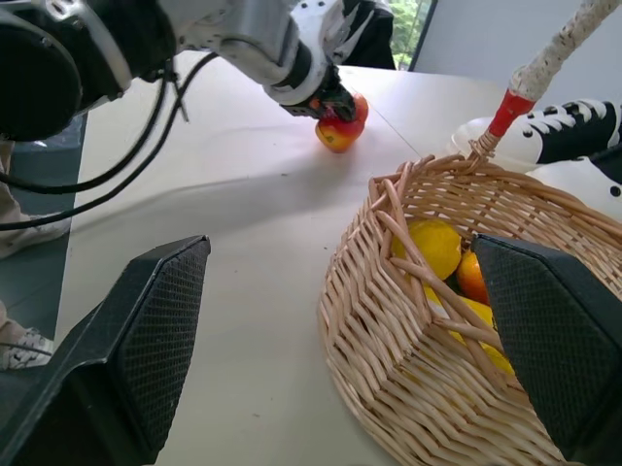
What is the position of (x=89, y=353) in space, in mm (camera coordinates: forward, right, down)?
(56, -32, 18)

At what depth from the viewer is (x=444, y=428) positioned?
6.70 inches

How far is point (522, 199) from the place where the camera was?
283 millimetres

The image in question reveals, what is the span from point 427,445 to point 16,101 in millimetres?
257

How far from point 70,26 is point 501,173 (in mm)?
280

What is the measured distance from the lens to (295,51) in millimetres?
301

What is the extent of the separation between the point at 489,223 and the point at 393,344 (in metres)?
0.176

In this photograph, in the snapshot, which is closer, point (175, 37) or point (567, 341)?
point (567, 341)

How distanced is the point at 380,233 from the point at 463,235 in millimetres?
158

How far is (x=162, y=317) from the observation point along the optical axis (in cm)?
7.0

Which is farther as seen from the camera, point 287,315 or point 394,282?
point 287,315

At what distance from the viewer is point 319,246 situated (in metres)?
0.333

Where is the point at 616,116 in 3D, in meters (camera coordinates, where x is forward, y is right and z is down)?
(0.497, 0.408, -0.153)

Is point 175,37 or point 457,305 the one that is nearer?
point 457,305

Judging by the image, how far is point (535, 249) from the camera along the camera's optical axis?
81 millimetres

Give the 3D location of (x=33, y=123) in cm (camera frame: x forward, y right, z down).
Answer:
(18.9, -13.7, -5.4)

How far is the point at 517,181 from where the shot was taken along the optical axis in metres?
0.275

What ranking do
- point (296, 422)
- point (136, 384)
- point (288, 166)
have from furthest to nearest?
point (288, 166), point (296, 422), point (136, 384)

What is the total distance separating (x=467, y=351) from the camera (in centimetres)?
15.2

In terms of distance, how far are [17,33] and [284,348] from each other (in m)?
0.216

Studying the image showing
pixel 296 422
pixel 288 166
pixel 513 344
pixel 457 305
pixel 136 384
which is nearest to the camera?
pixel 136 384

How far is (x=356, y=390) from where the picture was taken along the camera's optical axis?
21.2cm

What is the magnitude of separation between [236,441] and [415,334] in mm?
114
